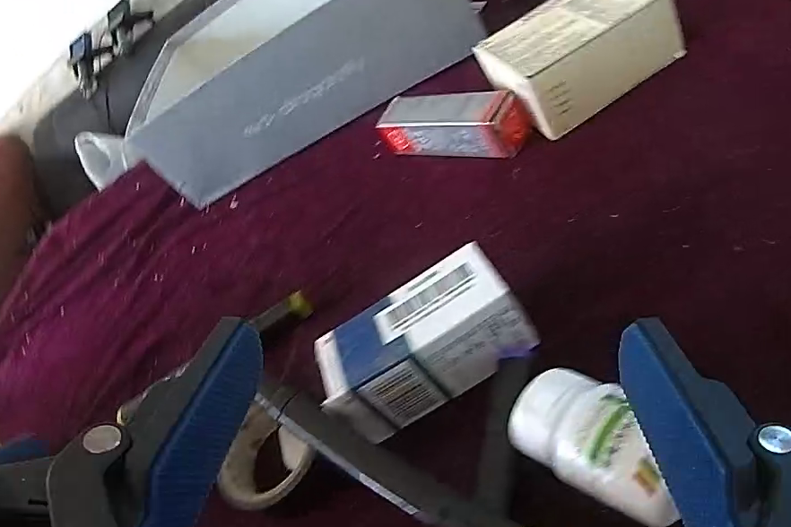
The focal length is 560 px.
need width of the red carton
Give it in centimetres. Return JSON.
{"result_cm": 3.7}

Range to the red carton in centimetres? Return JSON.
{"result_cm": 30.9}

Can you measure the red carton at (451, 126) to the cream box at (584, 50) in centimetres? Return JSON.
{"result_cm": 8.5}

